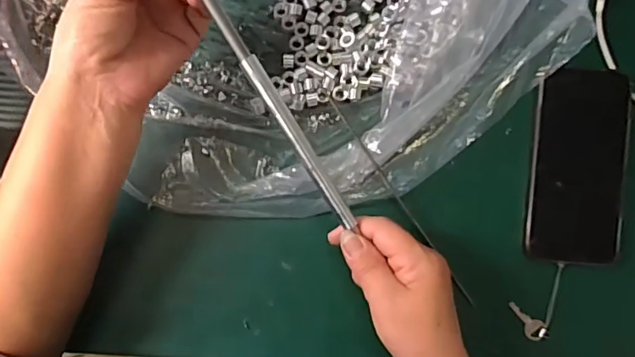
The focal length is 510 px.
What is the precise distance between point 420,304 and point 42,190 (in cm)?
25.6

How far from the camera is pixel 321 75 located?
0.422m

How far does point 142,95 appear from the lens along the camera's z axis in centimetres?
32.4

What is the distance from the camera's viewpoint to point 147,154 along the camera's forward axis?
407mm

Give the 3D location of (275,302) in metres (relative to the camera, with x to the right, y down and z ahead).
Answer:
(-0.036, 0.104, 0.412)

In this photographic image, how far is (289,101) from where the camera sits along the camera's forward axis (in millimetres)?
421

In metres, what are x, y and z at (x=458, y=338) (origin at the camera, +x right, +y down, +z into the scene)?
(0.098, 0.113, 0.350)

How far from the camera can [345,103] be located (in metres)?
0.426

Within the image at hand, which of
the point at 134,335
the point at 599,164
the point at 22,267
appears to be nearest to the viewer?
the point at 22,267

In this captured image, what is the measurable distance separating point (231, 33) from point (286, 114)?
0.201 ft

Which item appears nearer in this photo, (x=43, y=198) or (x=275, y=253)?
(x=43, y=198)

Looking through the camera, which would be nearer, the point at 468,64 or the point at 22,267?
the point at 22,267

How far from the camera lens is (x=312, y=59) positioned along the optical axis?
1.399 ft

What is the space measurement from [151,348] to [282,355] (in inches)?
4.22

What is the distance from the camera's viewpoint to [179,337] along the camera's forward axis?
40.2 cm

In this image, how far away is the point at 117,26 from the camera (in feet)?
1.005

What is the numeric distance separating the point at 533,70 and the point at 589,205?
14.0 centimetres

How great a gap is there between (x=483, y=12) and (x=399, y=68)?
8.1 cm

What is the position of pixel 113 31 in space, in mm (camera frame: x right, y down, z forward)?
(-122, -86, 305)

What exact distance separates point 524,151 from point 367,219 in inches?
6.45

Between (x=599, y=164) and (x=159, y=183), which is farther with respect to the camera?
(x=599, y=164)

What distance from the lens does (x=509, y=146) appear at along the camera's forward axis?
0.449 m

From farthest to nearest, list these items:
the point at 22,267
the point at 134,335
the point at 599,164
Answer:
the point at 599,164
the point at 134,335
the point at 22,267
